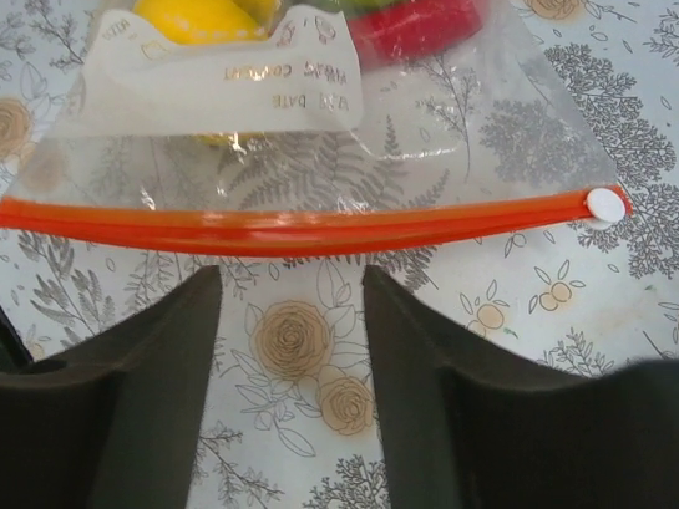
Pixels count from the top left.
1. In the left-right direction, how far is the zip strip seen at (307, 228) from the fingers, in centimeters?
Right 0.6 cm
2. In gripper-forward terms, how far away is the zip strip seen at (307, 228) from the tips, in centimeters?
3.0 cm
